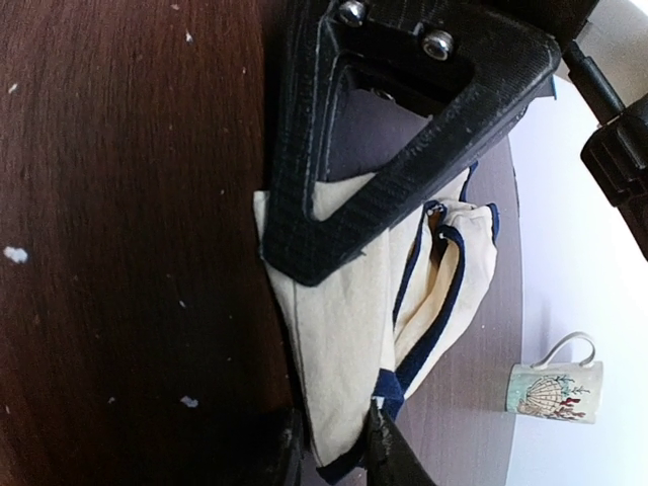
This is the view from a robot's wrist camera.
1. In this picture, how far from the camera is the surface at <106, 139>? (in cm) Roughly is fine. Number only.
6
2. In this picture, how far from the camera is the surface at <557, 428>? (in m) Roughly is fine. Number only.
0.48
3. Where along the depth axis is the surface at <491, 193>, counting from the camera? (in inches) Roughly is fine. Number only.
13
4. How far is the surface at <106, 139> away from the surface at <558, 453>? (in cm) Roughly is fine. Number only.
78
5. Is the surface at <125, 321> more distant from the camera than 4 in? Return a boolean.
False
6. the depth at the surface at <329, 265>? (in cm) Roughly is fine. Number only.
8
